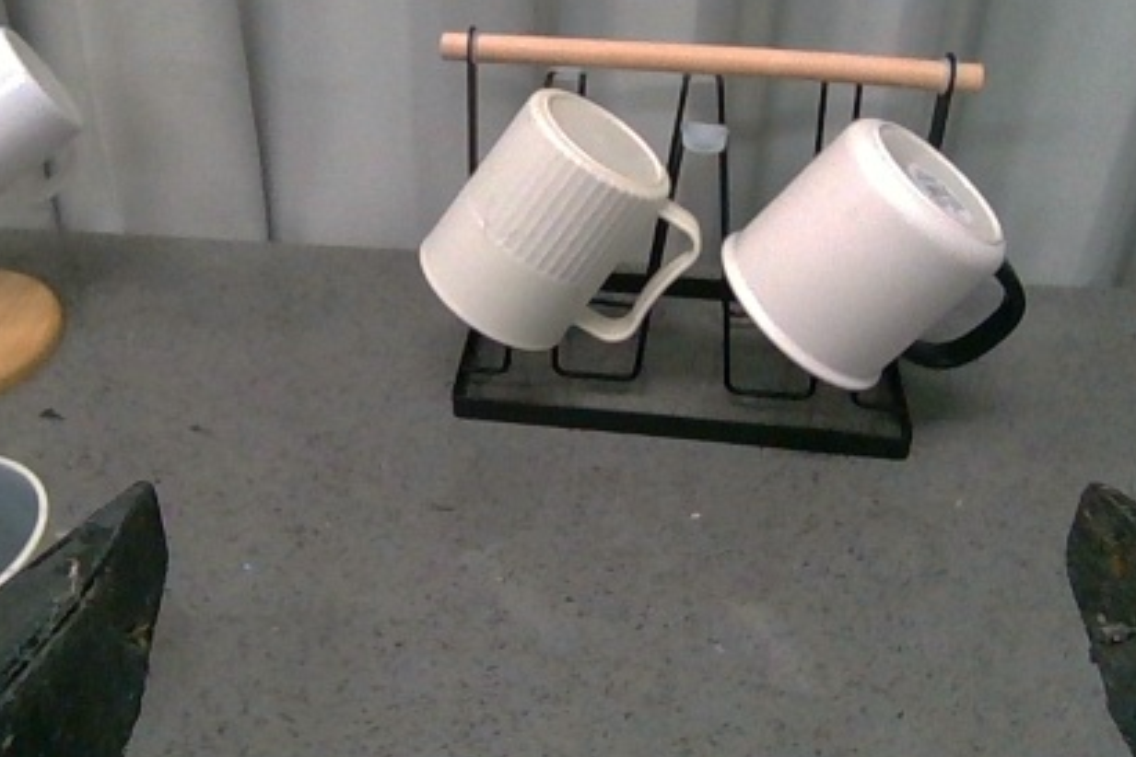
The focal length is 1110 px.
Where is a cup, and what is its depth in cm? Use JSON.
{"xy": [568, 194], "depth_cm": 46.8}
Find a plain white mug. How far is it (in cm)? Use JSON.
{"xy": [880, 236], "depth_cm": 44.7}
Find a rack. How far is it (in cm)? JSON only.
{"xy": [697, 377], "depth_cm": 58.3}
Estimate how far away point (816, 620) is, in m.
0.447
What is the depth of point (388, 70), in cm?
64.2
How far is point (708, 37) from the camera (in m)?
0.616
